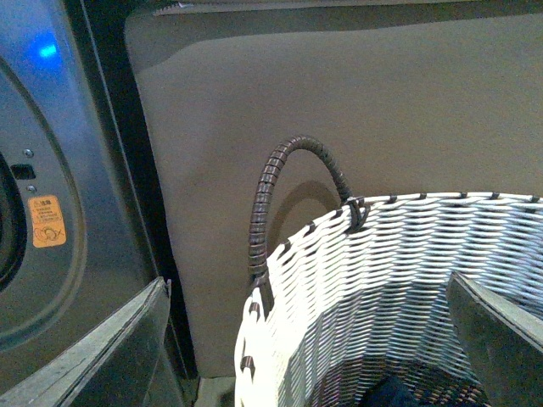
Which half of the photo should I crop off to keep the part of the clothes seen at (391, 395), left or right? left
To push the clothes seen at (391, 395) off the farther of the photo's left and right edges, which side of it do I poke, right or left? right
